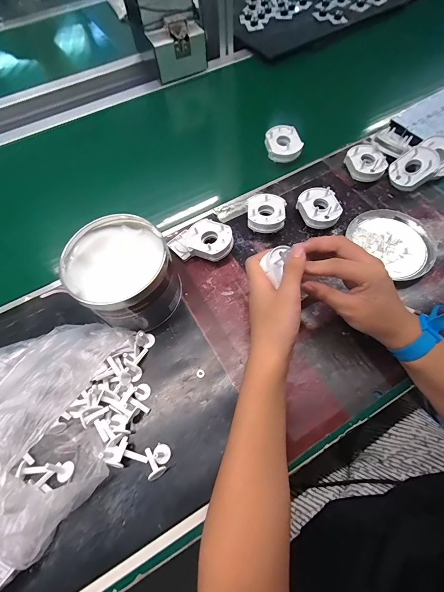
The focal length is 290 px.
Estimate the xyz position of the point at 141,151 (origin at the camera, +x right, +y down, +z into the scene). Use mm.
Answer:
(-258, -461, 921)

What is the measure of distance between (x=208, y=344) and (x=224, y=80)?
0.774 meters

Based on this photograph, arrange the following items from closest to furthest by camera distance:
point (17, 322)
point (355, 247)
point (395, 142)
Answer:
point (355, 247) → point (17, 322) → point (395, 142)

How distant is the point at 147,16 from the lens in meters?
0.613

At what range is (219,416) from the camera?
14.13 inches

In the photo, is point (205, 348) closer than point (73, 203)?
Yes

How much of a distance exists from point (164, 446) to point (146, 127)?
870mm

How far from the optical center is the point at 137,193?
3.379 feet

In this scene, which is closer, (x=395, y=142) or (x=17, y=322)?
(x=17, y=322)

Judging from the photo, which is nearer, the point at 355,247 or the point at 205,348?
the point at 355,247

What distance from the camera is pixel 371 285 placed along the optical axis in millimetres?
309

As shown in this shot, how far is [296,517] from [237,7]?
1220 millimetres

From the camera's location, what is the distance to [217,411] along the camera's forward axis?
0.361 metres

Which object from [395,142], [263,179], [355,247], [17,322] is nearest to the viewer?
[355,247]

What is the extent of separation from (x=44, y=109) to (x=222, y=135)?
509 millimetres

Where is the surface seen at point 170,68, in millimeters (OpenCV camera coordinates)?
(-119, -527, 663)

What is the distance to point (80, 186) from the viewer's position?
0.943m

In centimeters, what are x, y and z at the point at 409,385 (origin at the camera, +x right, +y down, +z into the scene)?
(23.5, 11.3, 35.9)

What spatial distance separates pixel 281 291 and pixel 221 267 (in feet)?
0.542

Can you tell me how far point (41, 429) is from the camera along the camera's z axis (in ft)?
0.954

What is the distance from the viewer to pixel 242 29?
78.0 cm

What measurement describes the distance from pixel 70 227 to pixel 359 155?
2.926 ft

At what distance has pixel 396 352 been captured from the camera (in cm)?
33.6
